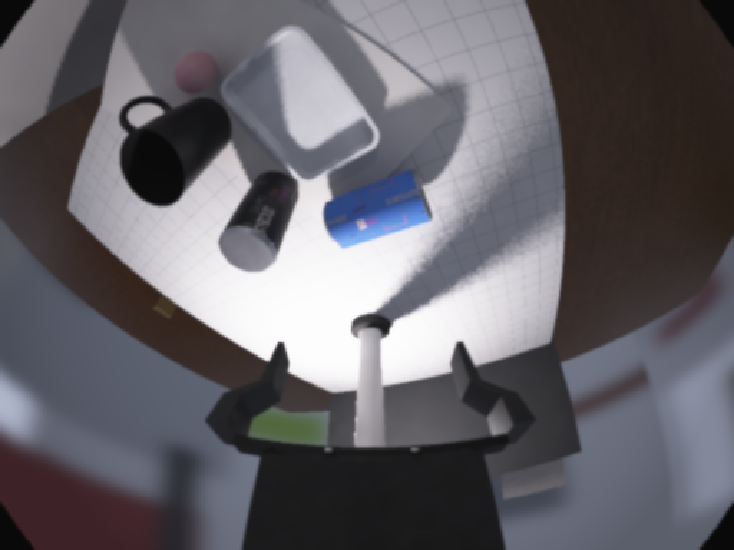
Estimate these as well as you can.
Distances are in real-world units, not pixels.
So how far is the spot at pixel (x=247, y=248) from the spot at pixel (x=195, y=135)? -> 12.7 cm
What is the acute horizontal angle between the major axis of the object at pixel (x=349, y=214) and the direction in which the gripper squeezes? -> 25 degrees
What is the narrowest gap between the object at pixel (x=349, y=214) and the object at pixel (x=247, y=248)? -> 3.5 cm
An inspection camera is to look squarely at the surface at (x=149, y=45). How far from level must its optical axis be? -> 90 degrees
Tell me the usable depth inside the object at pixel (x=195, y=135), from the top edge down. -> 10.4 cm
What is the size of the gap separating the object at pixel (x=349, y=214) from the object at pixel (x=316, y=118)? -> 3.0 cm
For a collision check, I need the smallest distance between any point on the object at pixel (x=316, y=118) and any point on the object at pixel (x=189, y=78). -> 1.3 cm
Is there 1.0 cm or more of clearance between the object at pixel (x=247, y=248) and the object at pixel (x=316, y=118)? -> yep
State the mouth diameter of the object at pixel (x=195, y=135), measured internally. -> 8.6 cm
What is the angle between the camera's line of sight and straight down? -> 49 degrees
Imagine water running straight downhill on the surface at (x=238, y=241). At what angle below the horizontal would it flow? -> 0 degrees
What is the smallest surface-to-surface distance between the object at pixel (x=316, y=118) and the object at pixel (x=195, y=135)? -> 2.0 cm
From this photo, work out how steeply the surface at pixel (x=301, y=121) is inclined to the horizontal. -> 0 degrees
